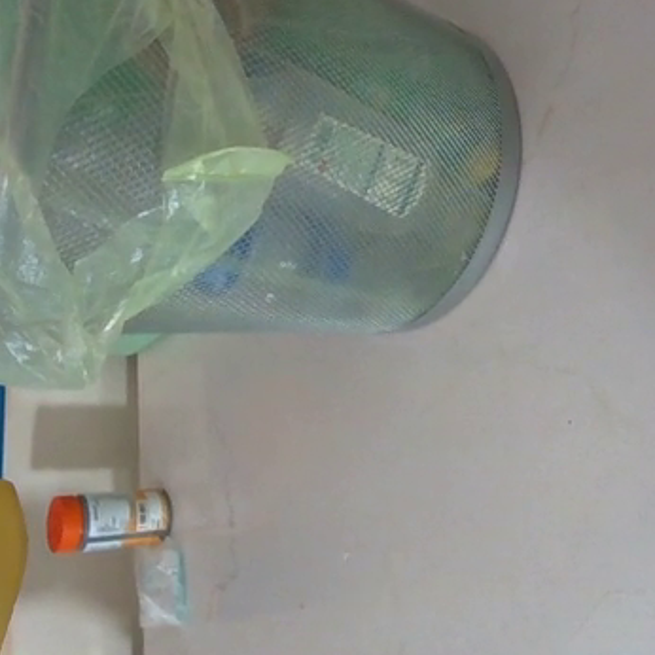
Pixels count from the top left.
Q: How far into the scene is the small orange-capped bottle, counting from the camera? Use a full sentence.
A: The distance from the camera to the small orange-capped bottle is 68.6 cm.
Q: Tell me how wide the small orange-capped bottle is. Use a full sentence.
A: The breadth of the small orange-capped bottle is about 4.9 cm.
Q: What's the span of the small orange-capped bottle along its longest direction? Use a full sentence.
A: In the real world, the longest dimension of the small orange-capped bottle is about 11.5 cm.
